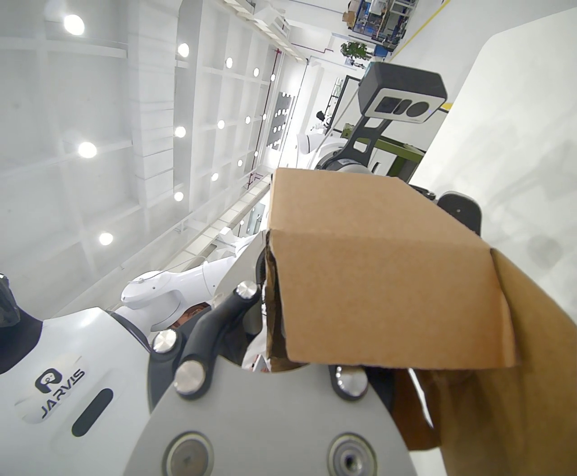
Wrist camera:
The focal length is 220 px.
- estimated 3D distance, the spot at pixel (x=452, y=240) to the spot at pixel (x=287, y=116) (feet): 21.9
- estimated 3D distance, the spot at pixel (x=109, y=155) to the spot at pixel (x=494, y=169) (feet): 14.7
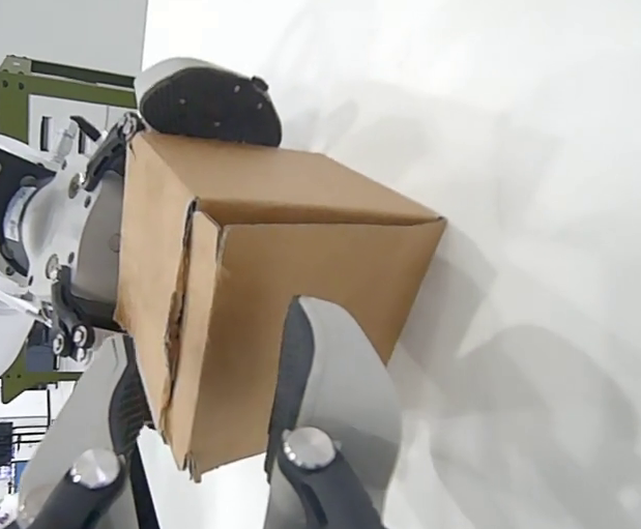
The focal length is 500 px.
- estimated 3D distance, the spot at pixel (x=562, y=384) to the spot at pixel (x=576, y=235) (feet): 0.1
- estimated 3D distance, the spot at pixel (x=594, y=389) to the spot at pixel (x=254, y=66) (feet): 0.8
